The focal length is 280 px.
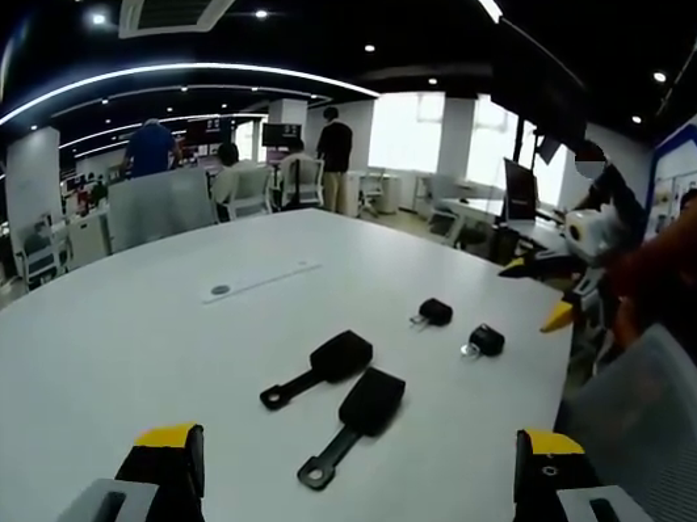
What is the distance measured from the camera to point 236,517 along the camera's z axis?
144 mm

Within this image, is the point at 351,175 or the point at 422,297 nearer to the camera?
the point at 422,297

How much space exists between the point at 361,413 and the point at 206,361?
0.228m

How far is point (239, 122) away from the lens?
5685mm

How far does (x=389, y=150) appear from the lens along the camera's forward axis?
4.871m

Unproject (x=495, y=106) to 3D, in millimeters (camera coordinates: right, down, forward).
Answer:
(2231, -2505, 3418)

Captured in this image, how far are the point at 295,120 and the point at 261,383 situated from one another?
242.30 inches

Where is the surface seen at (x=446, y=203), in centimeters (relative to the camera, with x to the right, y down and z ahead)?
(78.9, -47.8, 212.3)

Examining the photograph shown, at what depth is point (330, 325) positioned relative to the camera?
0.434 metres

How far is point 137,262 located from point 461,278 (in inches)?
35.89

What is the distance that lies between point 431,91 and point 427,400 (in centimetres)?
511.9

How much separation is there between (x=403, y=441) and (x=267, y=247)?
2.159 ft

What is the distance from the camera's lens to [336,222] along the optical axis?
108.2 centimetres

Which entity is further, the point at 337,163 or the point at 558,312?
the point at 337,163

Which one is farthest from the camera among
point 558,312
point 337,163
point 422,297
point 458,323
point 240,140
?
point 240,140

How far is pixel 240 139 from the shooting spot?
563.8 centimetres

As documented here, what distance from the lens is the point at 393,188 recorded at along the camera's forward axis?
14.678 feet

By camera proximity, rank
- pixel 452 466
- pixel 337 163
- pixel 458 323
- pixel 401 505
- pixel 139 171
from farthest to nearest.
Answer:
pixel 337 163 → pixel 139 171 → pixel 458 323 → pixel 452 466 → pixel 401 505

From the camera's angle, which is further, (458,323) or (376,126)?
(376,126)

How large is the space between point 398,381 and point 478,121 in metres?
4.576

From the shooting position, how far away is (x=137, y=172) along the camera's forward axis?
1941 mm

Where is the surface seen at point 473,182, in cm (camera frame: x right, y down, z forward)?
(190.8, -126.4, 389.7)

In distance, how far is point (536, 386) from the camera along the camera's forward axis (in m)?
0.301
